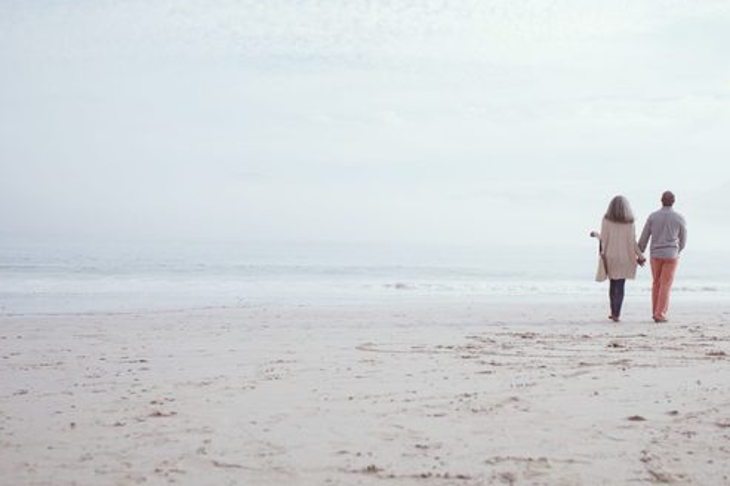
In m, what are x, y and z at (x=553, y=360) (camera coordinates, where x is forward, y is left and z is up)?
(7.60, -2.10, -1.32)

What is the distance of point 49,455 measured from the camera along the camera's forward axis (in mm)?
4404

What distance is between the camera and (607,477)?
148 inches

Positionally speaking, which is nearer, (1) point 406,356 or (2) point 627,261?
(1) point 406,356

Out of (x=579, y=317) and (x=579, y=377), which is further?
(x=579, y=317)

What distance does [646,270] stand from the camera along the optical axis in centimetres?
3829

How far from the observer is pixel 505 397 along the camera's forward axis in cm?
573

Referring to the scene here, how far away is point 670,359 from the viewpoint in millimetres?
7569

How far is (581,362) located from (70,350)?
6.29 meters

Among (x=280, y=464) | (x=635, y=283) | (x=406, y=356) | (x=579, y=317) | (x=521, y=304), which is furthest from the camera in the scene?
(x=635, y=283)

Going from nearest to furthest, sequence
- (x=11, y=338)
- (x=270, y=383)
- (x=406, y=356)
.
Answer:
1. (x=270, y=383)
2. (x=406, y=356)
3. (x=11, y=338)

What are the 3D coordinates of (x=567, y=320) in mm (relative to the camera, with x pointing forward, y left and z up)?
(12272, -3663, -1406)

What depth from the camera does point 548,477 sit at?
3785mm

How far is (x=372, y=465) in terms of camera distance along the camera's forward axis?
4077 millimetres

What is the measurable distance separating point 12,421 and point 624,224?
10317mm

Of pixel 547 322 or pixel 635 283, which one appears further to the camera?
pixel 635 283

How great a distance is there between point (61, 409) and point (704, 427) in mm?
4840

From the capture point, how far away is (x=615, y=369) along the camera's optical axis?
6.93 metres

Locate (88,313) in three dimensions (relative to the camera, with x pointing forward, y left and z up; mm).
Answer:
(14527, 5614, -1435)

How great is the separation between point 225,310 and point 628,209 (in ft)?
28.2

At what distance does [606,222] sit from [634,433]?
8.55 m

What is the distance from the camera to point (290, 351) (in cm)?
870

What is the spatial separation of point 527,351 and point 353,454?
14.9 ft
